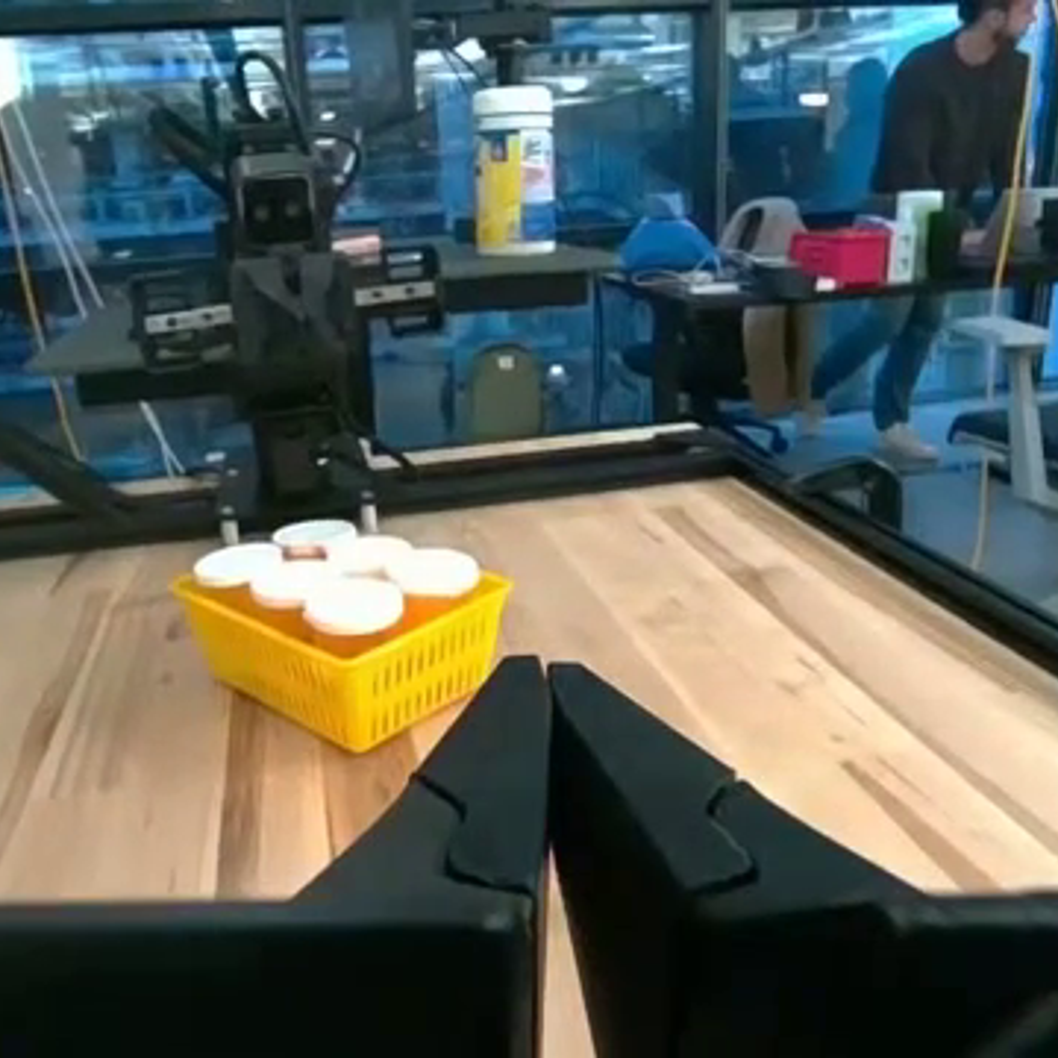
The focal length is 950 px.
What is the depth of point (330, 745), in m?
0.45
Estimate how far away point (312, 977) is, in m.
0.04
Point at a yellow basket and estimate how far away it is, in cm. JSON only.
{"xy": [354, 700], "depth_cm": 41.7}
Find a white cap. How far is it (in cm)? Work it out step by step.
Position in the image: (354, 606)
Endpoints: (307, 608), (401, 608)
Size in pixels = 401 - 307 = 94 px
True size ≈ 4.2 cm
Distance = focal length · true size / size in pixels = 950 · 4.2 / 94 = 42.4 cm
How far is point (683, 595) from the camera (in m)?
0.58
